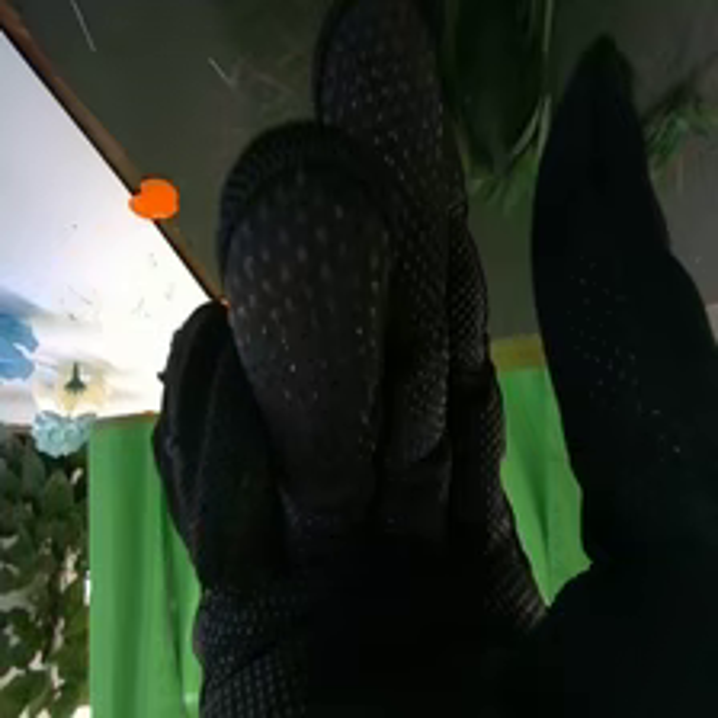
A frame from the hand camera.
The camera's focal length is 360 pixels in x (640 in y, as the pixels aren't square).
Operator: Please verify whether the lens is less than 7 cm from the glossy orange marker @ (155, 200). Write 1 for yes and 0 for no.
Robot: 0
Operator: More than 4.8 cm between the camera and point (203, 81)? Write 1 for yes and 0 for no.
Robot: 1
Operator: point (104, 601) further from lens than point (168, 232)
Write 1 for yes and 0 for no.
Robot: 1
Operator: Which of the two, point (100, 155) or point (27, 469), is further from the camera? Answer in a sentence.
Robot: I think point (27, 469).
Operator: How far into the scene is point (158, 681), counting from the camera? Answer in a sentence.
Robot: It's roughly 120.6 cm from the lens.
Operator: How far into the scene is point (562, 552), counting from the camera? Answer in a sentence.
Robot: It's about 123.7 cm away.
